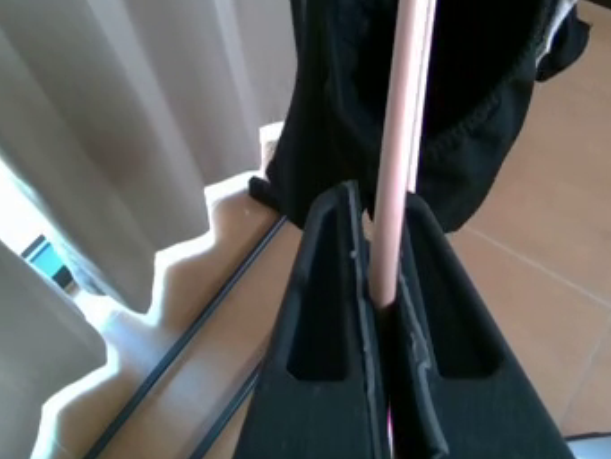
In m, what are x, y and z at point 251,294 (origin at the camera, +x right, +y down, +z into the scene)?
(-0.109, 0.134, 1.204)

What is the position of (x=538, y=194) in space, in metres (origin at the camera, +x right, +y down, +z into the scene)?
(0.534, -0.080, 1.319)

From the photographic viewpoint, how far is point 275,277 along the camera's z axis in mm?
1219

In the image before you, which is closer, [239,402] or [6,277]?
[6,277]

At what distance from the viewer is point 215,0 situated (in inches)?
35.96

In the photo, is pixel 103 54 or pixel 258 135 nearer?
pixel 103 54

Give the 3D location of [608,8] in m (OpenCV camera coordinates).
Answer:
(0.838, -0.613, 1.578)

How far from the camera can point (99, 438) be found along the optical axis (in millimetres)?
1085

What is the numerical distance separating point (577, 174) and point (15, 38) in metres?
1.17

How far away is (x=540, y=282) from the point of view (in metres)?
1.21

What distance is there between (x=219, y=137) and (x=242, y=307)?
0.34m

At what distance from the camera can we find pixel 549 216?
128.8cm

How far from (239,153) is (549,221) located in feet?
2.29

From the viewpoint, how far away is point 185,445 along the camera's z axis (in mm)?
1069

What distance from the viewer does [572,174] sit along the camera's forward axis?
52.56 inches

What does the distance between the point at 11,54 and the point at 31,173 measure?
15.6 centimetres

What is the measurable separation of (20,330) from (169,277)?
0.35m

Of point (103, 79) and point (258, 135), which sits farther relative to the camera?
point (258, 135)

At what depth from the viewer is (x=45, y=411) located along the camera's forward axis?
111.4cm

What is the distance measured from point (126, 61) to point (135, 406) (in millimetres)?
633

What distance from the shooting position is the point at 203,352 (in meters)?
1.15
